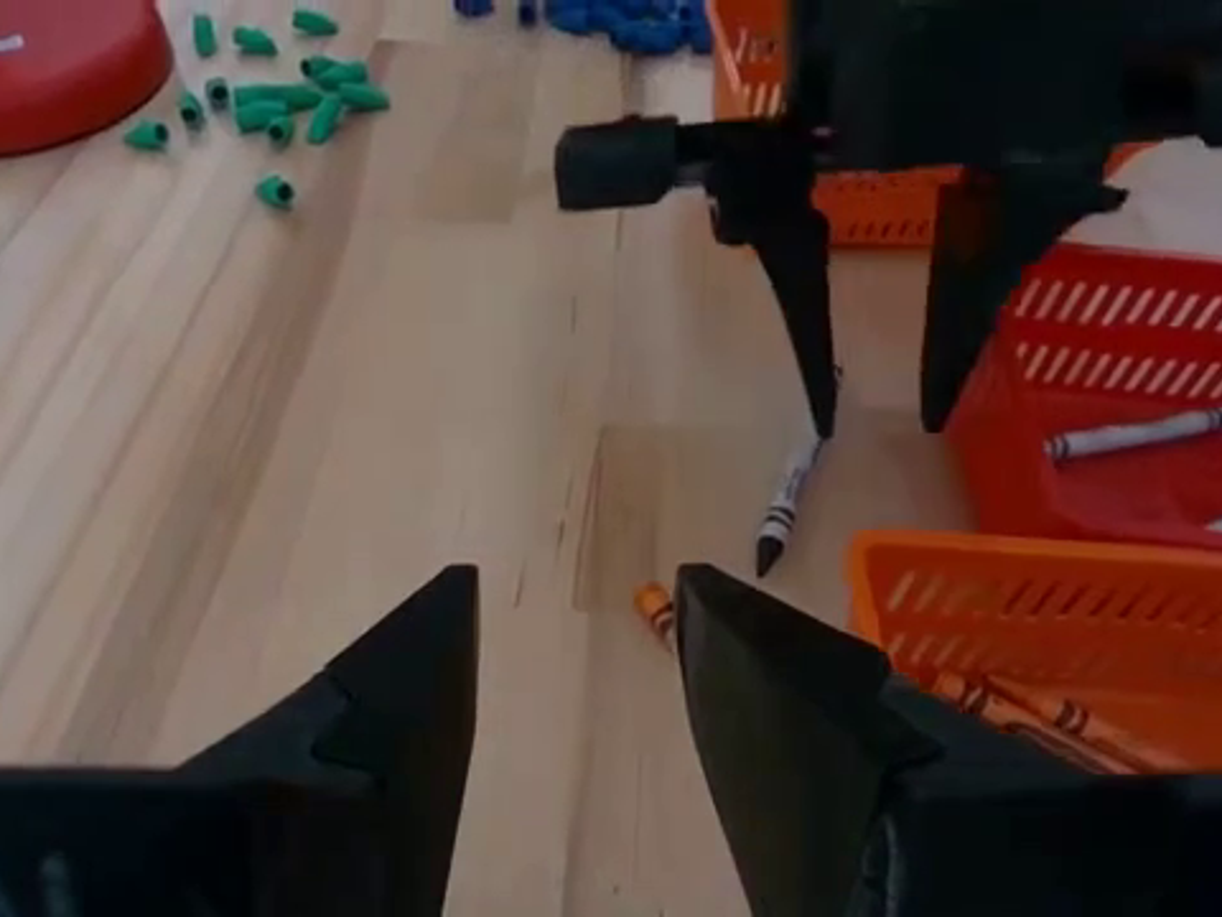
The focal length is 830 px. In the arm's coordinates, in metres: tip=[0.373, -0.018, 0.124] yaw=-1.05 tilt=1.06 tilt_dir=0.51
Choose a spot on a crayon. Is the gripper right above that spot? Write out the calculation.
Crayon: pixel (1098, 441)
Going straight down, the gripper lands at: (555, 875)
Error right in the picture: about 0.187 m
Error up in the picture: about 0.129 m
Picture right, in the arm's axes = (cos(yaw), sin(yaw)) = (cos(-1.05), sin(-1.05)) = (0.498, -0.867)
Picture up, in the arm's axes = (-sin(yaw), cos(yaw)) = (0.867, 0.498)
Move = error right * picture right + error up * picture up = 0.187 * (0.498, -0.867) + 0.129 * (0.867, 0.498) = (0.205, -0.098) m
New position = tip + move = (0.373, -0.018) + (0.205, -0.098) = (0.578, -0.116) m
Length of the move = sqrt(0.205^2 + (-0.098)^2) = 0.227 m
Lined up (within 0.02 m)? 0.227 >= 0.02, so no
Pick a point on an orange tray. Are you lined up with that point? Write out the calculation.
Orange tray: pixel (1169, 635)
Going straight down, the gripper lands at: (555, 875)
Error right in the picture: about 0.160 m
Error up in the picture: about 0.048 m
Picture right, in the arm's axes = (cos(yaw), sin(yaw)) = (cos(-1.05), sin(-1.05)) = (0.498, -0.867)
Picture up, in the arm's axes = (-sin(yaw), cos(yaw)) = (0.867, 0.498)
Move = error right * picture right + error up * picture up = 0.160 * (0.498, -0.867) + 0.048 * (0.867, 0.498) = (0.121, -0.115) m
New position = tip + move = (0.373, -0.018) + (0.121, -0.115) = (0.494, -0.133) m
Length of the move = sqrt(0.121^2 + (-0.115)^2) = 0.167 m
Lined up (within 0.02 m)? 0.167 >= 0.02, so no
